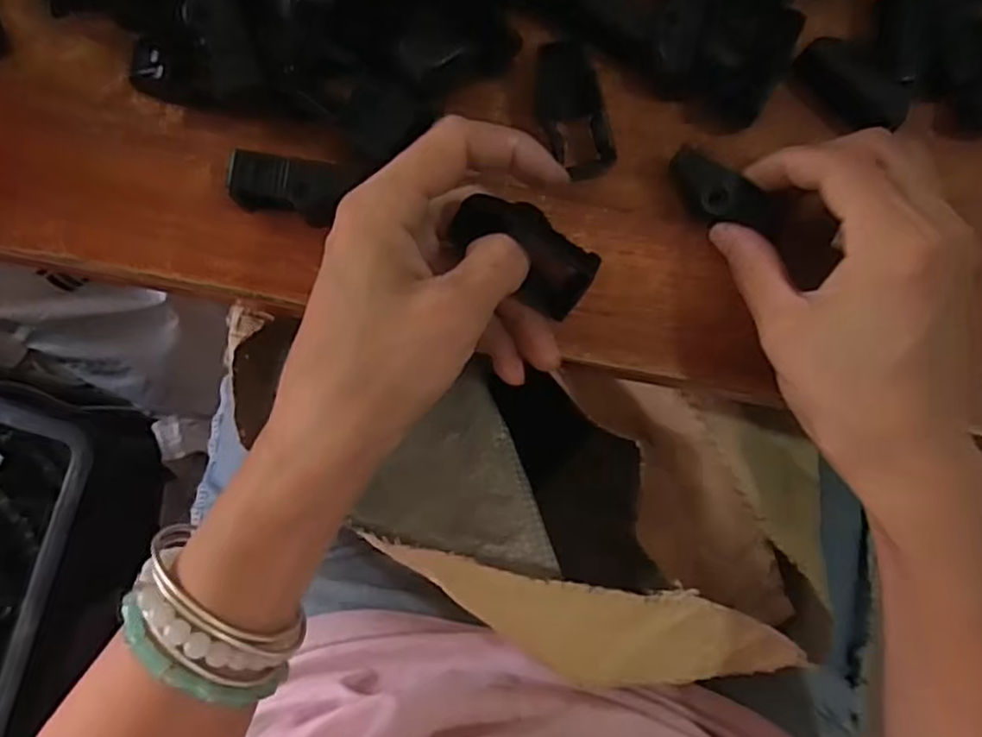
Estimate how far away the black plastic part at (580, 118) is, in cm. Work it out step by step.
Edge pixels: (551, 41), (587, 180)
Physical size ≈ 5.6 cm
Size in pixels = √((587 - 551)² + (180 - 41)²) = 144 px
Focal length ≈ 670 px
Depth = focal length · physical size / size in pixels = 670 · 5.6 / 144 = 26.1 cm
